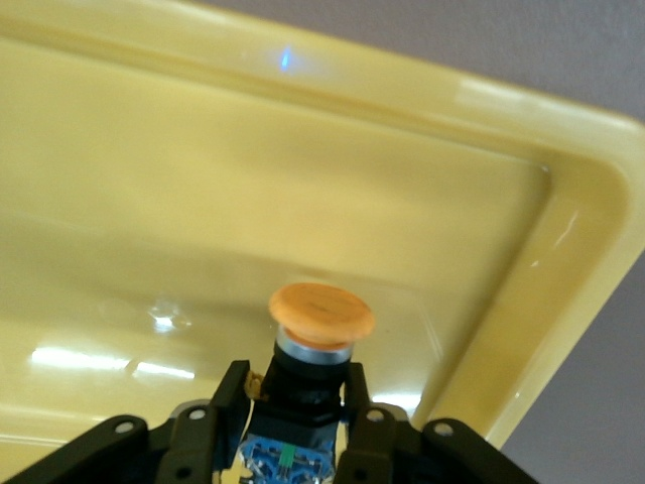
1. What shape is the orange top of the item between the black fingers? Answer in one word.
Round
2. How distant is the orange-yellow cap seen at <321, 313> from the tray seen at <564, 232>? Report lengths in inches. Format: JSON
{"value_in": 3.9}
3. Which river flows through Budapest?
The Danube
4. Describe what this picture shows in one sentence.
A black gripper holds an orange-topped, mushroom-shaped button with a silver ring over a shiny yellow tray on a grey surface.
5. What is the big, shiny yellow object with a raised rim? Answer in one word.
Tray
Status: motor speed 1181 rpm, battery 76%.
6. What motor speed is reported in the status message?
The reported motor speed is 1181 rpm.
